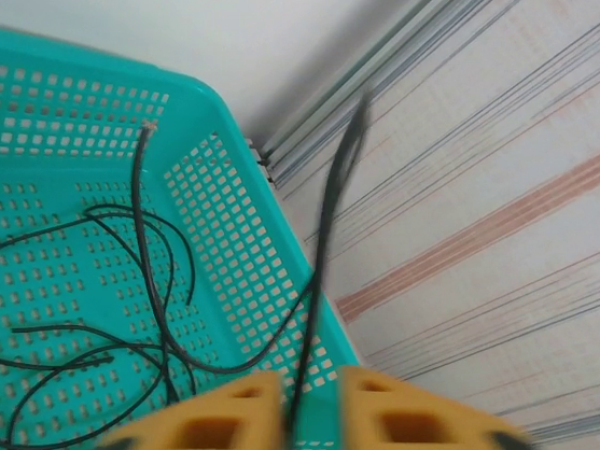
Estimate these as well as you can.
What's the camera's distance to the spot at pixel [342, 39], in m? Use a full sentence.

The depth of the spot at pixel [342, 39] is 0.567 m.

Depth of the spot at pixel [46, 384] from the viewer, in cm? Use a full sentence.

The spot at pixel [46, 384] lies at roughly 27.7 cm from the camera.

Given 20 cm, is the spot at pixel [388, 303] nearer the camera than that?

no

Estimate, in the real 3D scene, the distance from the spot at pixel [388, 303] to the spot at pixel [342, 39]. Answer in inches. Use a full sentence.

The distance from the spot at pixel [388, 303] to the spot at pixel [342, 39] is 14.2 in.

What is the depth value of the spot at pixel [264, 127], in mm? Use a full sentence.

In this image, the depth of the spot at pixel [264, 127] is roughly 661 mm.

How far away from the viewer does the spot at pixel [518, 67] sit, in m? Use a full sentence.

The z-distance from the camera to the spot at pixel [518, 67] is 0.446 m.

